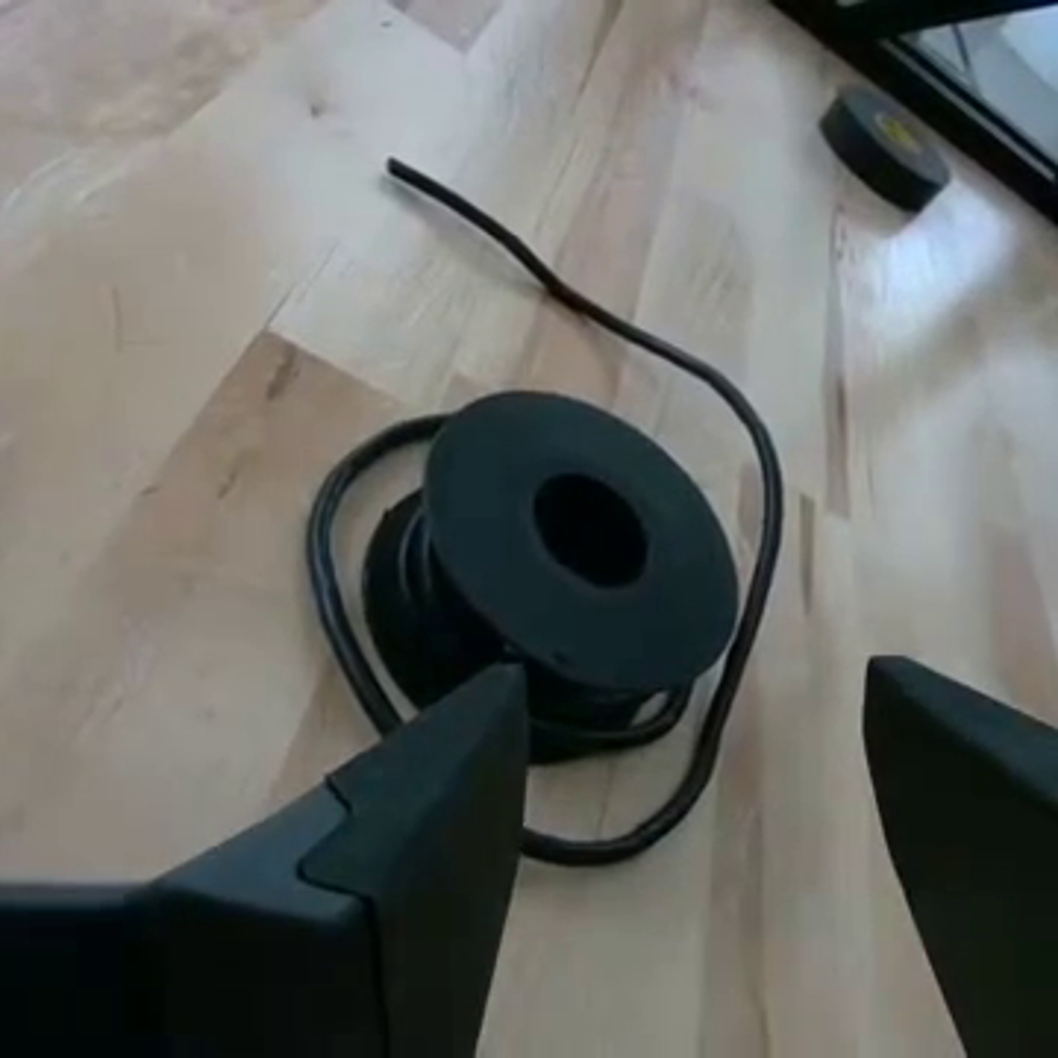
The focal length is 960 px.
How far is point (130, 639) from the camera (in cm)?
15.8
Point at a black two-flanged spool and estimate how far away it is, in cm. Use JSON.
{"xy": [551, 568], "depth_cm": 17.0}
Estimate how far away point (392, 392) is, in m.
0.22
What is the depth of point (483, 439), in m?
0.18
